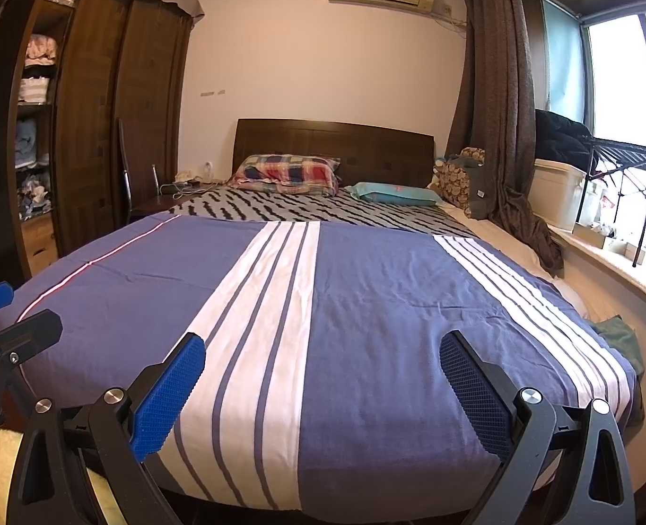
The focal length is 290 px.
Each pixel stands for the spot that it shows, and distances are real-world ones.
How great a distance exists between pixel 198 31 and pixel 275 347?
2.586m

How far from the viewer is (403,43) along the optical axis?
168.3 centimetres

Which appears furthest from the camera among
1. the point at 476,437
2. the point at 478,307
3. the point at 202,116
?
the point at 202,116

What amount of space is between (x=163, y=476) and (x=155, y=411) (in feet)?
1.446

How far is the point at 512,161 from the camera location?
1.235 meters

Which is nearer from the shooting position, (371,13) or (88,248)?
(88,248)

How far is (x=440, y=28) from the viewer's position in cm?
158.5

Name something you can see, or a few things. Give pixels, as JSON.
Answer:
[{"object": "window sill", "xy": [628, 266]}]

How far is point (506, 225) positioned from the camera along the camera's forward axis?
1.270 m

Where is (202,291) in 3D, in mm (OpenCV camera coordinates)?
(-244, 59, 553)

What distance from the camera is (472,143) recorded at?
1778mm

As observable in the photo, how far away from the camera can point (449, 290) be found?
0.651 metres

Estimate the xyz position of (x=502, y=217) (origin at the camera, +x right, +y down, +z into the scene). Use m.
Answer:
(0.953, -0.233, 1.320)

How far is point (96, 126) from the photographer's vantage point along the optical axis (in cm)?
115.7

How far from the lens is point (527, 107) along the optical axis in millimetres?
1075

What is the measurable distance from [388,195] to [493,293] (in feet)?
3.662

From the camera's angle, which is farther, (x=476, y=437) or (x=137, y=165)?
(x=137, y=165)

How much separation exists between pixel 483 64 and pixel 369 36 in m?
0.870
